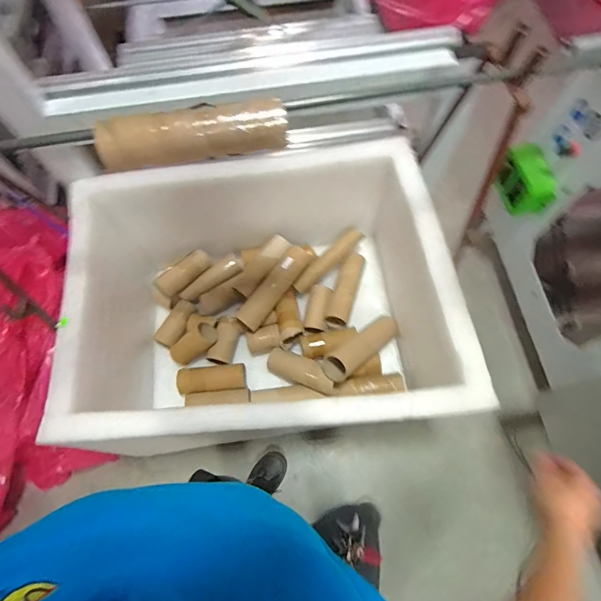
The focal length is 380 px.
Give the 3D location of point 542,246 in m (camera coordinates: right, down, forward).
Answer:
(0.801, -0.178, 1.255)

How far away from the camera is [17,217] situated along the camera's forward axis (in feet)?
4.33

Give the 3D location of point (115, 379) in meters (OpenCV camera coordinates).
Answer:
(-0.435, 0.186, 0.893)

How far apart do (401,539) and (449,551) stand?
147 millimetres

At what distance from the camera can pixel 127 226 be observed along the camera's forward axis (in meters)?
1.09

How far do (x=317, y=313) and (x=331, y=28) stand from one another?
1.23 metres

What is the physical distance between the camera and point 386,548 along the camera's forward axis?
3.743 feet

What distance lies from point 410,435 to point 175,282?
94.5 cm

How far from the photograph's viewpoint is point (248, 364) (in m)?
1.25

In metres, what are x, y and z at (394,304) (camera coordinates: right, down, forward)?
(0.334, 0.015, 1.339)

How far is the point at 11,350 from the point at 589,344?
1676mm

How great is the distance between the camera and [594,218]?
1.11 meters

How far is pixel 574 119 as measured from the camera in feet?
3.18

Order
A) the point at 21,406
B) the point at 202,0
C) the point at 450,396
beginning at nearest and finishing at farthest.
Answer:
the point at 450,396 → the point at 21,406 → the point at 202,0

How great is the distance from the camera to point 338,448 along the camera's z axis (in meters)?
1.26

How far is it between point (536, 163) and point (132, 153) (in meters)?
1.06

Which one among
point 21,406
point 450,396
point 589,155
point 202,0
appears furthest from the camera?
point 202,0

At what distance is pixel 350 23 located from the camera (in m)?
1.65

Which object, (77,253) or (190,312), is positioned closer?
(77,253)

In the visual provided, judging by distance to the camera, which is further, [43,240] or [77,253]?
[43,240]

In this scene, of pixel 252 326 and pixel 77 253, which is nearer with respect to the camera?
pixel 77 253

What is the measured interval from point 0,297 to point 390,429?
130.8 cm

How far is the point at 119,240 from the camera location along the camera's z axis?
3.542 ft
